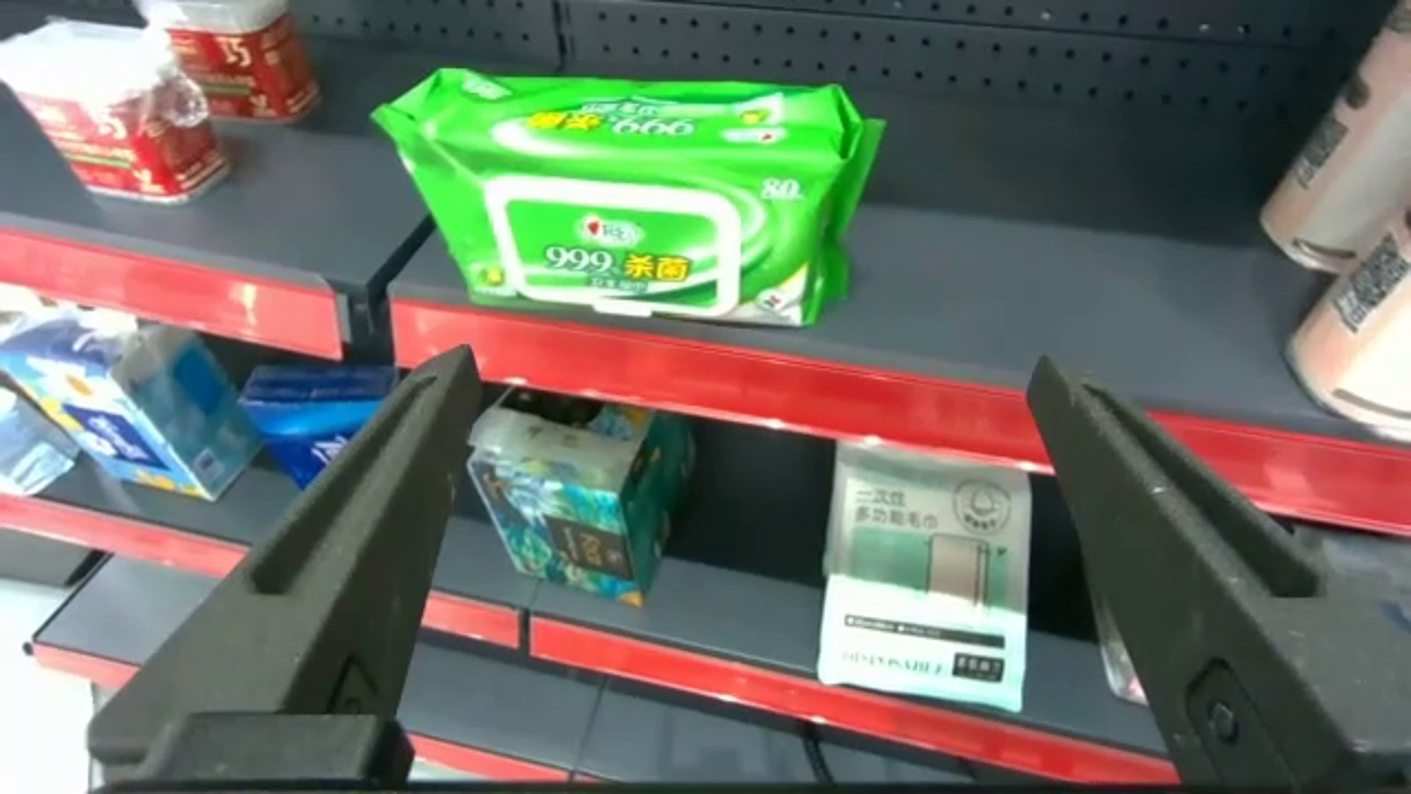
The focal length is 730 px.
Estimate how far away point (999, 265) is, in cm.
40.1
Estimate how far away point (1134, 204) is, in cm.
44.1
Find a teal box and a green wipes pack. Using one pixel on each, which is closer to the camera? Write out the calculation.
Teal box: at (135, 389), depth ≈ 64.3 cm
Green wipes pack: at (640, 199), depth ≈ 30.3 cm
Depths: 30.3 < 64.3
Answer: green wipes pack
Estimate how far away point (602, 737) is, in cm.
95.3
